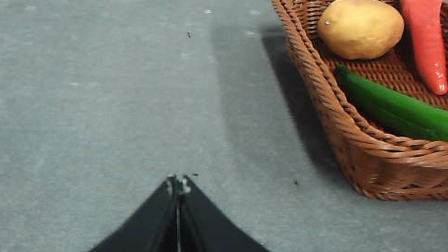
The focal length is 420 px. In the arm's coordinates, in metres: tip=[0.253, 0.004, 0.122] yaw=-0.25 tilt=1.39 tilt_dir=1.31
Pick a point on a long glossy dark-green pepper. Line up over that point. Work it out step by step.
Long glossy dark-green pepper: at (402, 109)
Going straight down, the gripper lands: below the picture
Gap right in the picture ≈ 0.173 m
Gap up in the picture ≈ 0.171 m
Picture right, in the arm's axes = (cos(yaw), sin(yaw)) = (cos(-0.25), sin(-0.25)) = (0.969, -0.247)
Picture up, in the arm's axes = (-sin(yaw), cos(yaw)) = (0.247, 0.969)
Move = gap right × picture right + gap up × picture up = 0.173 × (0.969, -0.247) + 0.171 × (0.247, 0.969) = (0.210, 0.123) m
New position = tip + move = (0.253, 0.004) + (0.210, 0.123) = (0.463, 0.127) m
Length of the move = √(0.210² + 0.123²) = 0.243 m
Lined up already (within 0.02 m)? 0.243 ≥ 0.02, so no
